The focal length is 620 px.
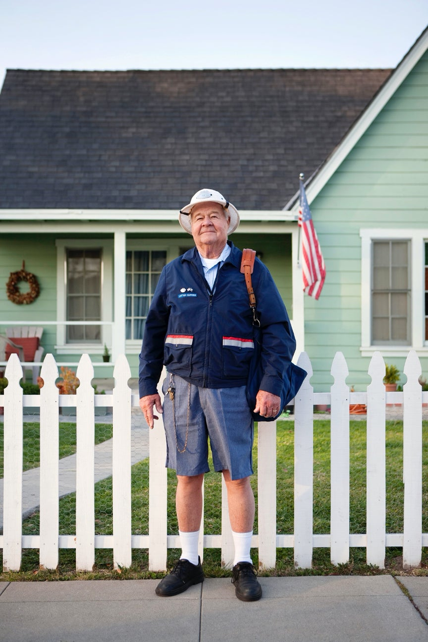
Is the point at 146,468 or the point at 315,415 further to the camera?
the point at 315,415

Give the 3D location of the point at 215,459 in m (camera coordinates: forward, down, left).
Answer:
(3.14, 0.70, -0.01)

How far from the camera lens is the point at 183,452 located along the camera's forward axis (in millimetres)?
3164

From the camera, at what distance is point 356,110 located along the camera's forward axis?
41.8 feet

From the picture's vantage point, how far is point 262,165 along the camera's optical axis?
1119 centimetres

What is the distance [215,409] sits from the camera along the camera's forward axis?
310 centimetres

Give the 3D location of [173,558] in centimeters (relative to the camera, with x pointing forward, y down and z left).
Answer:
(360, 137, 23)

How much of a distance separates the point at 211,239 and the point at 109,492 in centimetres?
250

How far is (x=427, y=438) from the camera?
21.8 ft

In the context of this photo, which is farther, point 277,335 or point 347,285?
point 347,285

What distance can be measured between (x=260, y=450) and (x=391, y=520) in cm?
147

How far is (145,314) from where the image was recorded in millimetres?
12180

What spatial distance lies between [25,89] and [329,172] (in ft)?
23.8

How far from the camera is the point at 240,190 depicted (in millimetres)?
10609

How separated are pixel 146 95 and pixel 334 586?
1166 cm

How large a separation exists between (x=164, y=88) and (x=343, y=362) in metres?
11.0

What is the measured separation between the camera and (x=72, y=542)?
3.49 meters

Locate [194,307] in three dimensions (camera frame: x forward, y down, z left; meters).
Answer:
(3.12, -0.07, 0.10)

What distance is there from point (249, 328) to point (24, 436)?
13.5ft

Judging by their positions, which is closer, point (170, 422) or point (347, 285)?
point (170, 422)

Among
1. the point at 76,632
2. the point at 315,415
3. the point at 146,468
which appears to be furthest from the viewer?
the point at 315,415

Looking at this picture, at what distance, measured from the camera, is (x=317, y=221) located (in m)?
9.62

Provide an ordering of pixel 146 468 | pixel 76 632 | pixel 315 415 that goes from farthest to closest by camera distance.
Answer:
pixel 315 415 > pixel 146 468 > pixel 76 632
